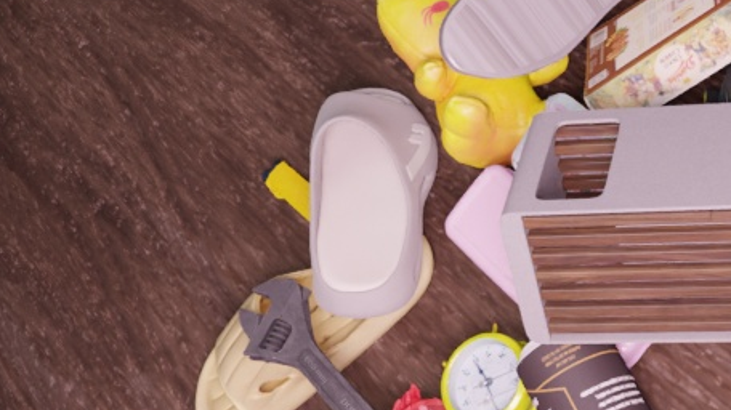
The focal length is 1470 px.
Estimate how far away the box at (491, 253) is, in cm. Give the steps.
Opposite edges: (471, 184), (650, 347)
True span across the line of sight ~ 18.5 cm
Span in the image = sqrt((650 - 471)**2 + (347 - 184)**2) = 242 px
Distance = focal length * true span / span in the image = 1470 * 18.5 / 242 = 112.4 cm
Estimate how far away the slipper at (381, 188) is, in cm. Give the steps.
Opposite edges: (372, 87), (372, 318)
True span across the line of sight ~ 19.1 cm
Span in the image = 318 - 87 = 231 px
Distance = focal length * true span / span in the image = 1470 * 19.1 / 231 = 121.5 cm
